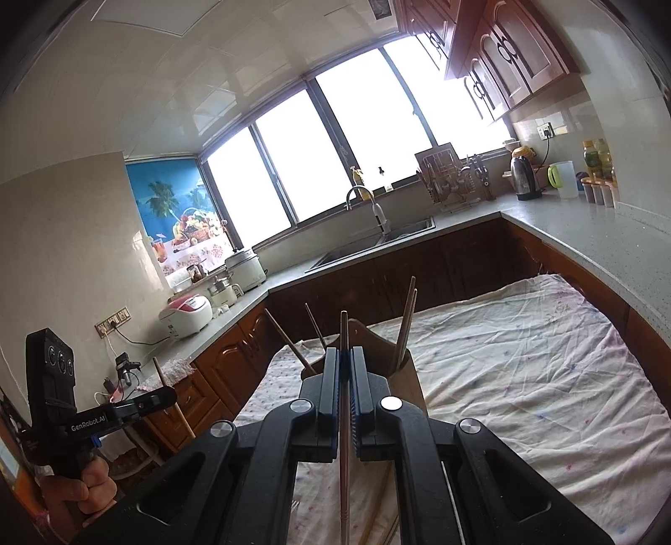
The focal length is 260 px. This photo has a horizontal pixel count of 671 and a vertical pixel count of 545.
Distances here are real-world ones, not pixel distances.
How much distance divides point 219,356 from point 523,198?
5.727 feet

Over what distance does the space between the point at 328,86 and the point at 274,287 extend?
169.5 centimetres

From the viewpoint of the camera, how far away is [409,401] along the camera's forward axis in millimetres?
285

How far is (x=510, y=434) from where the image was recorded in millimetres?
239

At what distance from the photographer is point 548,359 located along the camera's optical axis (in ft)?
0.99

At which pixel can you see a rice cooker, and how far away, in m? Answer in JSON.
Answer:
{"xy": [186, 315], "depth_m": 1.250}

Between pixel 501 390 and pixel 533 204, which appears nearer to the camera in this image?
pixel 501 390

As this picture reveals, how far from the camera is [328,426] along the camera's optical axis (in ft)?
0.24

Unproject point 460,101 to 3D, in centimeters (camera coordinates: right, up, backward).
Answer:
(89.6, 139.6, -140.3)

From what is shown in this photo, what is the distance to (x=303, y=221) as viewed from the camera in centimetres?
216.0

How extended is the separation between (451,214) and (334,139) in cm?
111.9

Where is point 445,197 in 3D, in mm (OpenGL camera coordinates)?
(649, 559, -1444)

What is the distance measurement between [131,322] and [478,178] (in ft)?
7.56

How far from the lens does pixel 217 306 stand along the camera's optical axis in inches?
61.94

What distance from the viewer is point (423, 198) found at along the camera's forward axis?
1.63m

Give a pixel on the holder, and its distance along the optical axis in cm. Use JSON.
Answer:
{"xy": [409, 379], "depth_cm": 28.7}

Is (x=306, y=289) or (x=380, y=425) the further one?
(x=306, y=289)

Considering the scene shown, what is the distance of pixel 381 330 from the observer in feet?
2.04

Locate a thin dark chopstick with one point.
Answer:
(344, 424)

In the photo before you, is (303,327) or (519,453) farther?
(303,327)
